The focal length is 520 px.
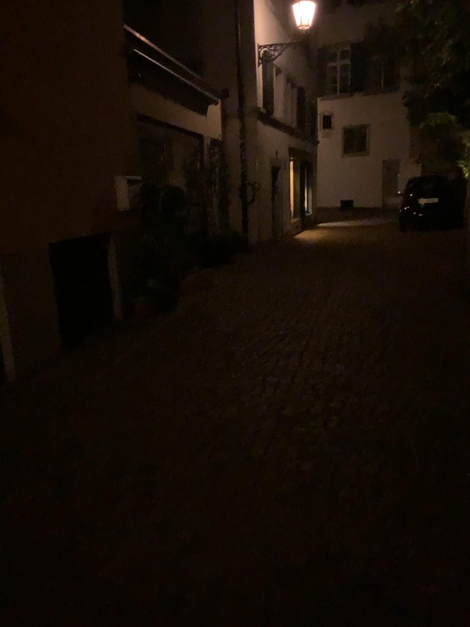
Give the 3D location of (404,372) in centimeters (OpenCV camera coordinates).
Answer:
(131, 50, 400)

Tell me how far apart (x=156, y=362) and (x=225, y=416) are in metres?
1.21

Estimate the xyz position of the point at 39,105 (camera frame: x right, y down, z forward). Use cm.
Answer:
(-160, -165, 426)

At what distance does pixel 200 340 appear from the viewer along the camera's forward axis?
16.4ft

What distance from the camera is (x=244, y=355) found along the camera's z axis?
14.9 ft

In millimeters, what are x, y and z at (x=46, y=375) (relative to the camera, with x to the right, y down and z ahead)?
(-1490, 541, 4137)

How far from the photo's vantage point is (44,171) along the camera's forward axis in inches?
171

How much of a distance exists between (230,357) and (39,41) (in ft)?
9.98

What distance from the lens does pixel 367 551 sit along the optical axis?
2094 mm

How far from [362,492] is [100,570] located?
1231 millimetres

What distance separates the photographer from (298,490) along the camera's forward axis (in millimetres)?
2533

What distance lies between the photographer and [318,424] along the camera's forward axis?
3.23 m

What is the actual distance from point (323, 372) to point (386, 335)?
1161 millimetres

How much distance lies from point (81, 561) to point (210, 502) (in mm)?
635

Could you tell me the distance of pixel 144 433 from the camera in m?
3.14

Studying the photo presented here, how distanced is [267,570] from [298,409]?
1.50 metres

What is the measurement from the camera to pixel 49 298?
4379 millimetres

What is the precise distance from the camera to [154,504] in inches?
96.0
